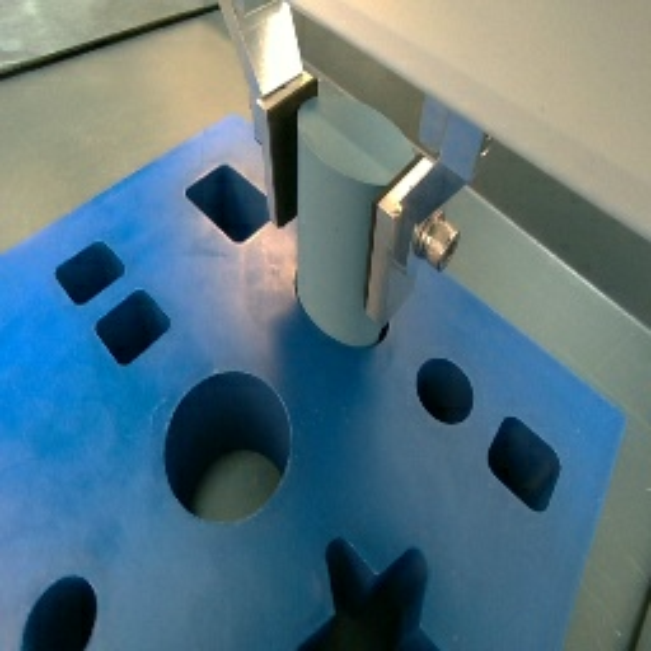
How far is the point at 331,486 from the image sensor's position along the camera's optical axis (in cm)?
13.1

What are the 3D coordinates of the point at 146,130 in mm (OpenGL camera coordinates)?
(-134, 114, -307)

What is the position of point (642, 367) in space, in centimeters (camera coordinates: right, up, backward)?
(18.8, -1.8, -22.8)

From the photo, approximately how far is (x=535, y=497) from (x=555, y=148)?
0.117 metres

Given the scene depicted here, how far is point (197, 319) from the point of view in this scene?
16.0cm

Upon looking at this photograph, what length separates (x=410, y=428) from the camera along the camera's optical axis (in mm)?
144

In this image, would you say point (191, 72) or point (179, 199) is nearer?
point (179, 199)

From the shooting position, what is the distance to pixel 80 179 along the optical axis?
0.275 meters

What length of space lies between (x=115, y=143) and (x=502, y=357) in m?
0.288

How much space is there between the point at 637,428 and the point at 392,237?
0.607 feet

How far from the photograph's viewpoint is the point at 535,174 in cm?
26.4

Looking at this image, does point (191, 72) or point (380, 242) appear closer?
point (380, 242)

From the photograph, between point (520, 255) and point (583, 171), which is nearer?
point (583, 171)

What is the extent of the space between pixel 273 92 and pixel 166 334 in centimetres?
8.0

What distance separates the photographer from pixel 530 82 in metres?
0.066

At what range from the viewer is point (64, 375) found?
0.144 metres

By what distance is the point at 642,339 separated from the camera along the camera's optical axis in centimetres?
23.8
